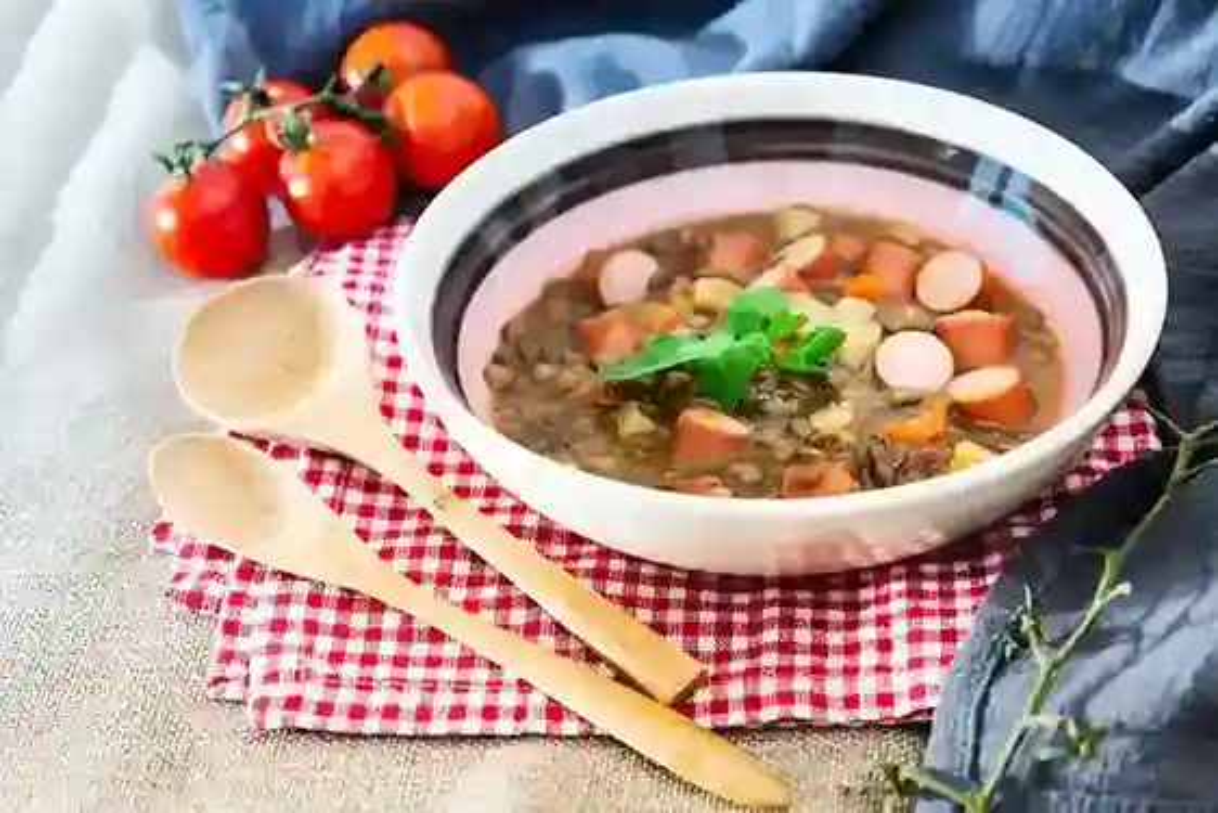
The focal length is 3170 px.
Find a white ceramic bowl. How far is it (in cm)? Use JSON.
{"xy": [744, 172], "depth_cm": 95.3}
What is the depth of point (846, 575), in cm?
85.5
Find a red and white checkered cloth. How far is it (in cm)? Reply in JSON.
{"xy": [701, 614], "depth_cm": 84.6}
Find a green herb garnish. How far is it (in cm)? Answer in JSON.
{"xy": [737, 350], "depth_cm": 87.0}
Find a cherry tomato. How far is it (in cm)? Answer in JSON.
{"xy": [339, 181], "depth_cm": 100.6}
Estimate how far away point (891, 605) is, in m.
0.84
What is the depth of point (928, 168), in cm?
94.0
